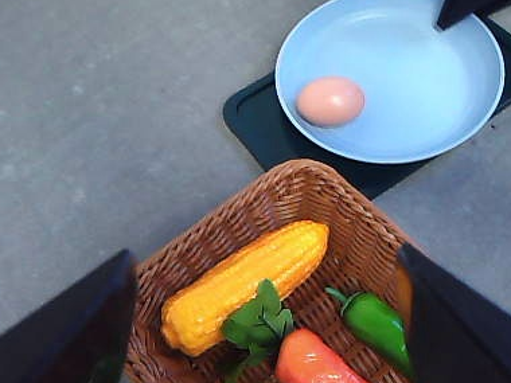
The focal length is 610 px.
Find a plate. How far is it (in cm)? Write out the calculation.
Location: (429, 82)
Edge pixels: (276, 75), (503, 75)
Apparent span = 503 - 276 = 227 px
Physical span: about 20.7 cm
Distance = focal length * physical span / apparent span = 610 * 20.7 / 227 = 55.6 cm
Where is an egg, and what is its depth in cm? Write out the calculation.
Location: (331, 102)
Edge pixels: (296, 102), (365, 102)
Apparent span = 365 - 296 = 69 px
Physical span: about 6.3 cm
Distance = focal length * physical span / apparent span = 610 * 6.3 / 69 = 55.7 cm
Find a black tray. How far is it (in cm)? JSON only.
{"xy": [253, 116], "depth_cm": 58.4}
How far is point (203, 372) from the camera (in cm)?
43.8
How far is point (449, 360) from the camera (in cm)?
9.7
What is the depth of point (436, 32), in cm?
61.1
